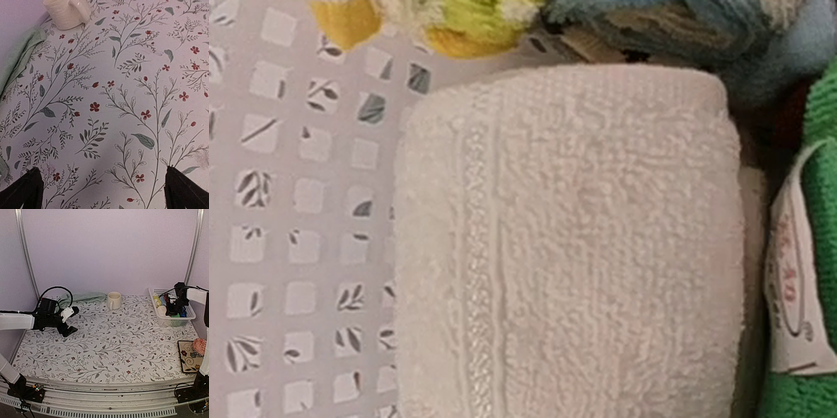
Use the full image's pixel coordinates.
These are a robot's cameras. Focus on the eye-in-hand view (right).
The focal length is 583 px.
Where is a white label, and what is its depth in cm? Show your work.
Location: (798, 280)
Edge pixels: (788, 176), (808, 377)
Size in pixels = √((808 - 788)² + (377 - 176)²) = 202 px
Physical size ≈ 3.0 cm
Depth = focal length · physical size / size in pixels = 583 · 3.0 / 202 = 8.7 cm
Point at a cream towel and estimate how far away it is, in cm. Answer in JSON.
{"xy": [568, 289], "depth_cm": 8.3}
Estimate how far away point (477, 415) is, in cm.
8.7
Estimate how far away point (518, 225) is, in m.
0.084
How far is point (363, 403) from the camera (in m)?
0.125
